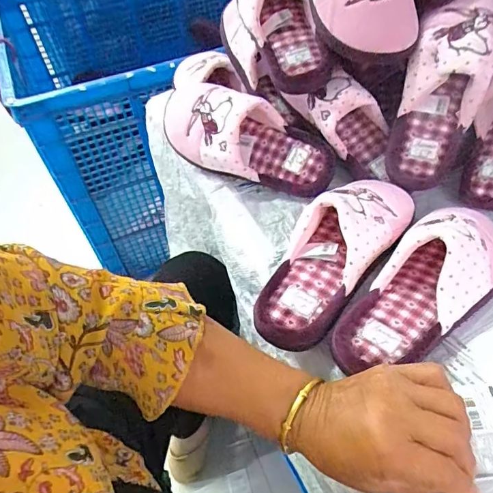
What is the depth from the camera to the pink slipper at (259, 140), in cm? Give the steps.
Edge pixels: (163, 114), (334, 164)
True size across the view: about 22.7 cm
Size in pixels = sqrt((334 - 163)^2 + (164 - 114)^2) = 178 px
Focal length: about 430 px
Depth = focal length * true size / size in pixels = 430 * 22.7 / 178 = 54.8 cm
